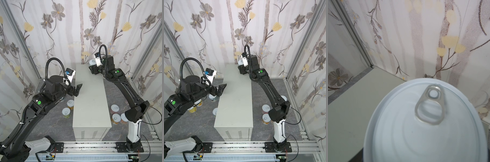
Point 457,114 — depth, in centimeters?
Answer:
6.1 cm.
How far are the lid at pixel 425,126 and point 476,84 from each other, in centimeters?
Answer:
38.3 cm.
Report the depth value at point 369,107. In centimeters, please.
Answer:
14.7 cm.
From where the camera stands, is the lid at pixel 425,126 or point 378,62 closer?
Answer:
The lid at pixel 425,126.
